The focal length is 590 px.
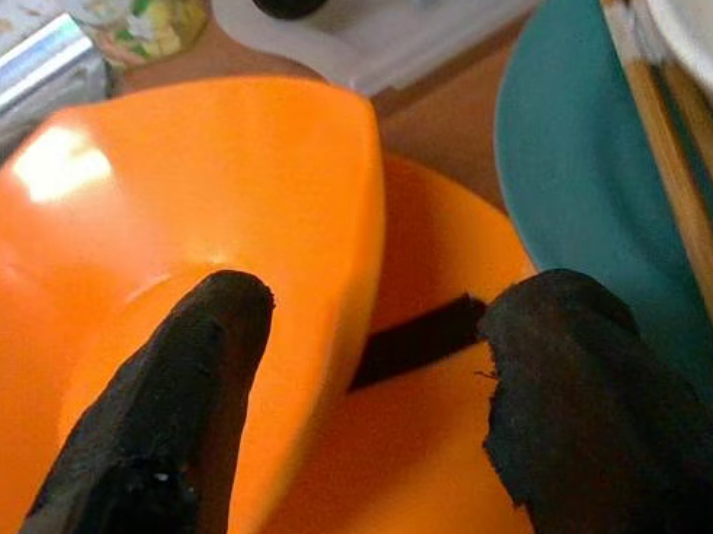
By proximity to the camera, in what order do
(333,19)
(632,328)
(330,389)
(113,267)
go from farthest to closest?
(333,19), (113,267), (330,389), (632,328)

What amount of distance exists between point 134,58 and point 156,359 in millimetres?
382

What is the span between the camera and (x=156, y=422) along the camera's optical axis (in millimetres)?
63

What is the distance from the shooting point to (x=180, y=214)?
0.218m

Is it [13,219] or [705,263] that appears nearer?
[705,263]

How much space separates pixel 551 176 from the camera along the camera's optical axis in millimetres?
163

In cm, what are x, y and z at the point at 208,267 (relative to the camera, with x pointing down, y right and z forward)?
(0.0, -5.5, 21.5)

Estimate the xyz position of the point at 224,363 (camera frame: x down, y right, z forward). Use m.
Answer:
(0.013, -0.018, 0.077)

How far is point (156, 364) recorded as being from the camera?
0.071m

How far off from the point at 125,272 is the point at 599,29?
0.189 meters

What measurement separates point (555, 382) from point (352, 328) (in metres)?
0.071

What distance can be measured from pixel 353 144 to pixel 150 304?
0.110 meters

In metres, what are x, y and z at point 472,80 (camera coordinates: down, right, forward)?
(-0.076, 0.047, 0.234)

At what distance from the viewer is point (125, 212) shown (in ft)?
0.722

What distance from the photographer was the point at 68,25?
1.507 feet

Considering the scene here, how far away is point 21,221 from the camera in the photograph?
21.6 cm

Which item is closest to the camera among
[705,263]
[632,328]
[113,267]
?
[632,328]

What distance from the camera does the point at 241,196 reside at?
0.676 feet

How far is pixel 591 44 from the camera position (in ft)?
0.606

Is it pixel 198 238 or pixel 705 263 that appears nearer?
pixel 705 263

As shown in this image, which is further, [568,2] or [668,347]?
[568,2]

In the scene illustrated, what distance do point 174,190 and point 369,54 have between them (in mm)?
107

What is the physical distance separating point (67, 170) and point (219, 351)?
176 millimetres
